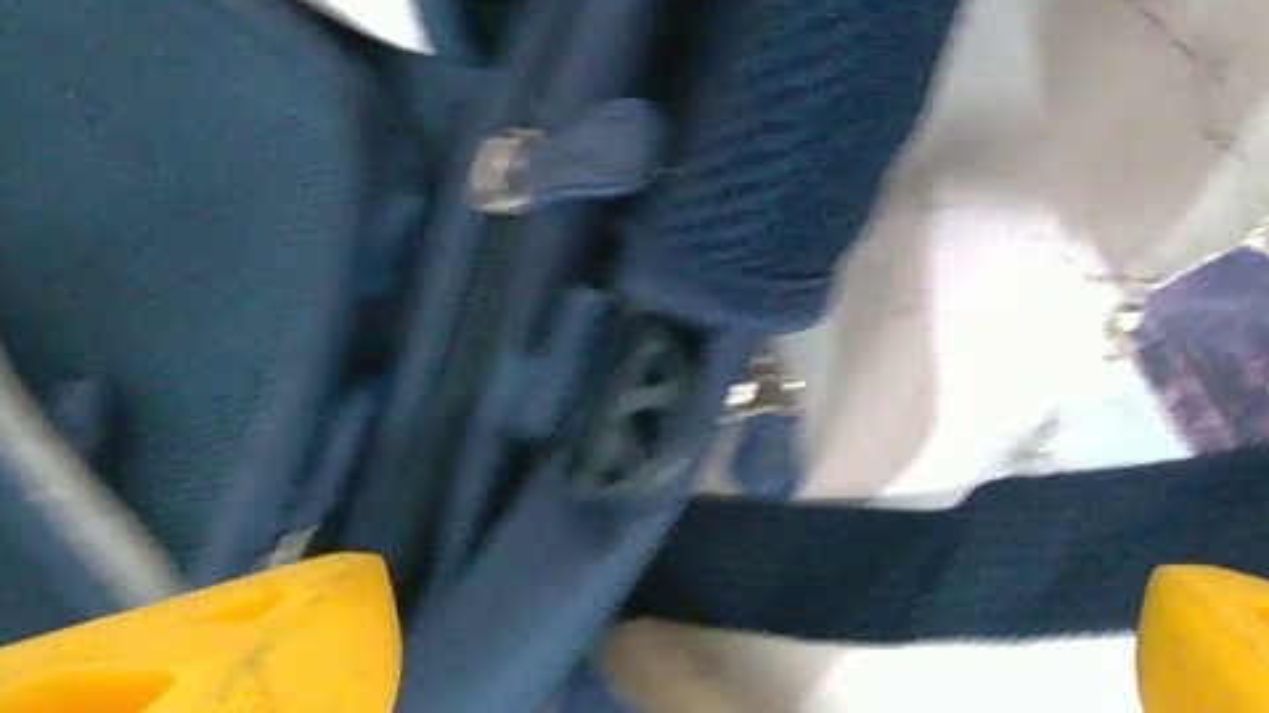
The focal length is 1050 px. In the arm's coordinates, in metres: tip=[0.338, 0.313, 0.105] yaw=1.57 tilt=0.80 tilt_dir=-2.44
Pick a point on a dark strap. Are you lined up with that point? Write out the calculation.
Dark strap: at (1029, 549)
Spot straight below the gripper: (1033, 523)
Offset right in the picture ≈ 0.000 m
Offset up in the picture ≈ -0.004 m
Picture right, in the arm's axes = (cos(yaw), sin(yaw)) = (cos(1.57), sin(1.57)) = (0.001, 1.000)
Picture up, in the arm's axes = (-sin(yaw), cos(yaw)) = (-1.000, 0.001)
Move = offset right · picture right + offset up · picture up = 0.000 · (0.001, 1.000) + (-0.004) · (-1.000, 0.001) = (0.004, 0.000) m
New position = tip + move = (0.338, 0.313) + (0.004, 0.000) = (0.342, 0.313) m
Distance to move = √(0.004² + 0.000²) = 0.004 m
Lined up (within 0.02 m)? 0.004 < 0.02, so yes
